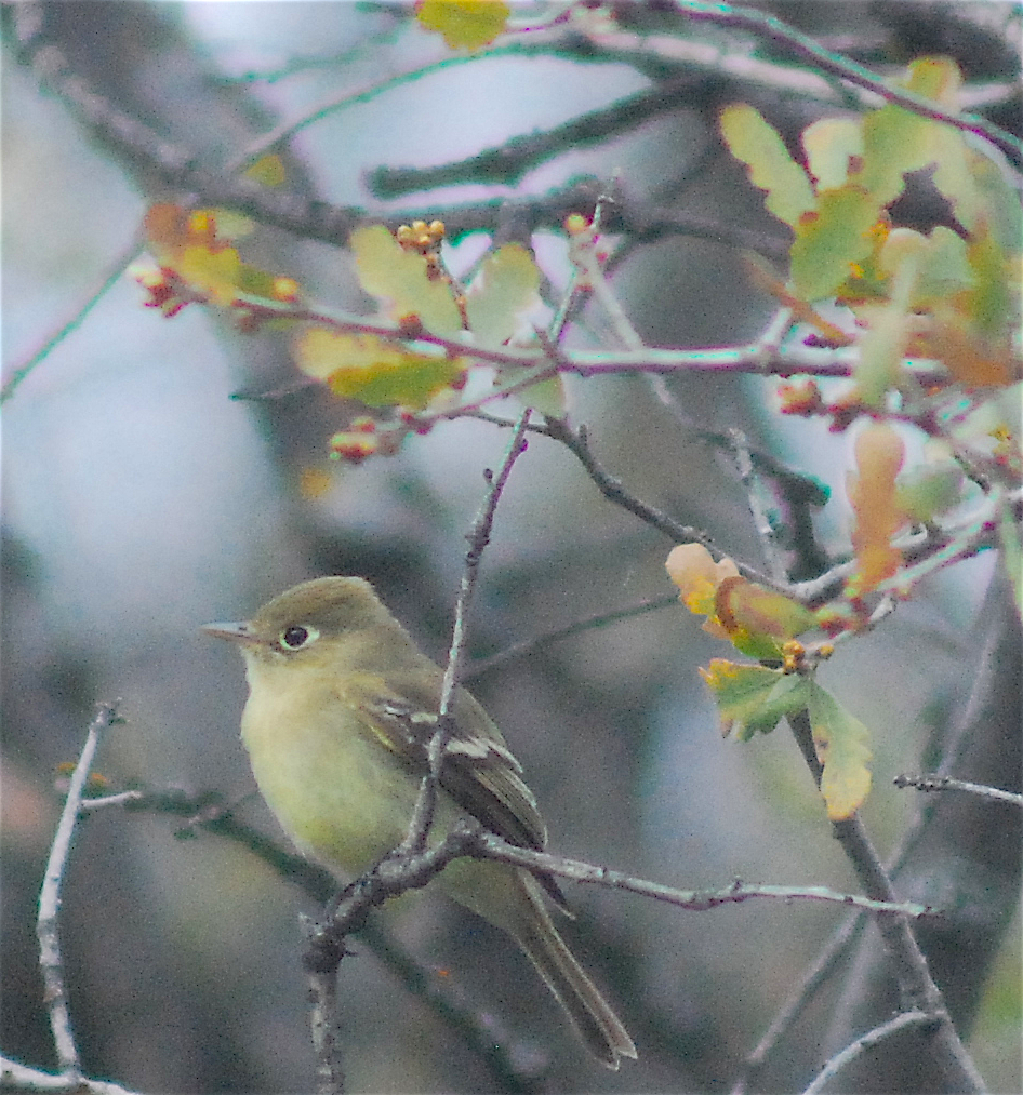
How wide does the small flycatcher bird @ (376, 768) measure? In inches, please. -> The real width of the small flycatcher bird @ (376, 768) is roughly 2.2 inches.
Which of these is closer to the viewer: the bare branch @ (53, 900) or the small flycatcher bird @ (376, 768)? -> From the camera's viewpoint, the closer of the bare branch @ (53, 900) and the small flycatcher bird @ (376, 768) is the bare branch.
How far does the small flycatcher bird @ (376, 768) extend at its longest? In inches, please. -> A ruler laid along the small flycatcher bird @ (376, 768) would read about 5.6 inches.
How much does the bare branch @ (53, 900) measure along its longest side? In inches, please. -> Along its longest axis, the bare branch @ (53, 900) measures 2.9 inches.
